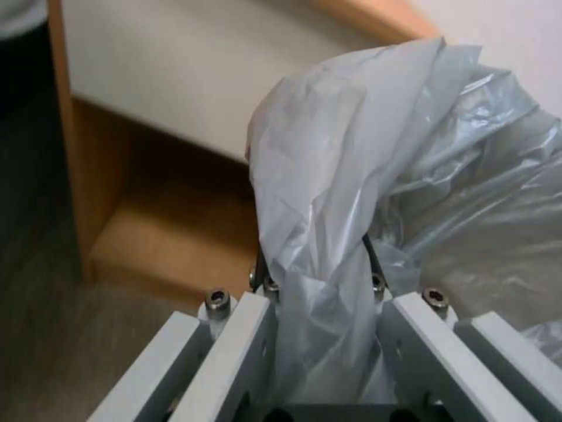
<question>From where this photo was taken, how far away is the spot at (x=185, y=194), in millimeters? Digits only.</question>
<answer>586</answer>
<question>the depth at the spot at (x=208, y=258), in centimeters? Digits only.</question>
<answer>52.5</answer>
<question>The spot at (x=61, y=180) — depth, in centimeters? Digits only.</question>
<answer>56.4</answer>
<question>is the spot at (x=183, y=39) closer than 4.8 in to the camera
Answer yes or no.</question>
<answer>no</answer>
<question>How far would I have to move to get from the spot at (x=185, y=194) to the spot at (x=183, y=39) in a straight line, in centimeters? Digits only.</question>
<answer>34.4</answer>
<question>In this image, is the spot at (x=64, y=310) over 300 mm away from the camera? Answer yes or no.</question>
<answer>yes</answer>
